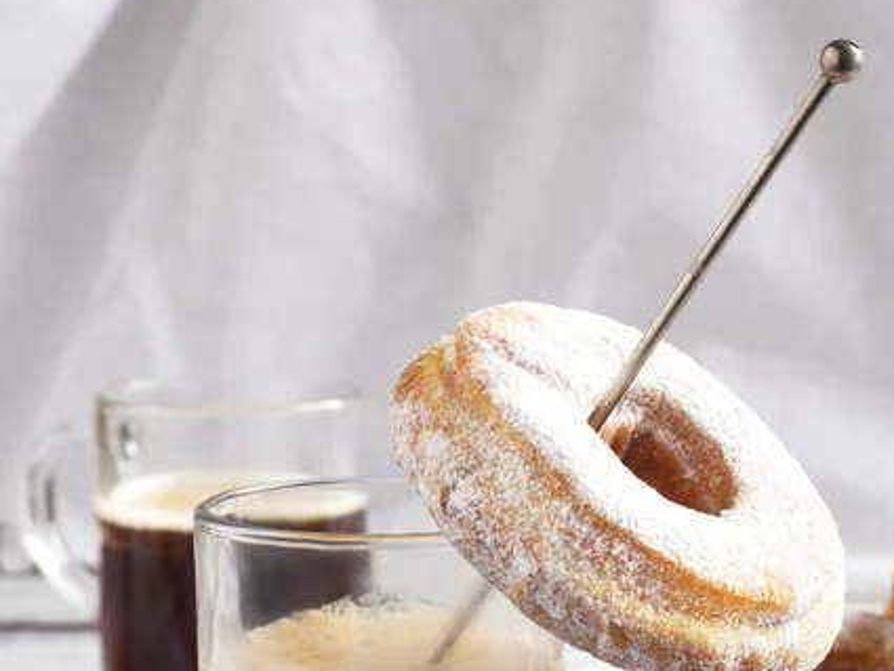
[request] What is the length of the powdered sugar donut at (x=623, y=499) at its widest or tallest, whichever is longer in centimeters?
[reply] 8.5 cm
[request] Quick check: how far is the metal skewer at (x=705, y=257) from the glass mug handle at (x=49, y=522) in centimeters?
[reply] 31.0 cm
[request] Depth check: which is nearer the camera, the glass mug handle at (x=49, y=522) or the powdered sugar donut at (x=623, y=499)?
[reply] the powdered sugar donut
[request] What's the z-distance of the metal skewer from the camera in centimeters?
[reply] 51.9 cm
